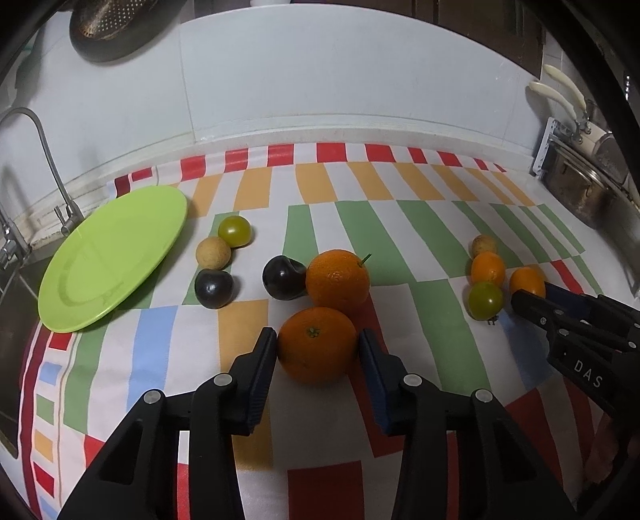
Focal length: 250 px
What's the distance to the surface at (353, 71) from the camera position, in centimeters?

26.4 cm

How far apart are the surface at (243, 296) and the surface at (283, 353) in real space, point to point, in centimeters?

6.8 cm

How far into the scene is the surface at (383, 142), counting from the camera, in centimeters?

33.9 cm

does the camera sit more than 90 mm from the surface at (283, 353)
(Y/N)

Y

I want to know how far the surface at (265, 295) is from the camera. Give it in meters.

0.168 m

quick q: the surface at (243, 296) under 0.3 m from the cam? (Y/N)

Y

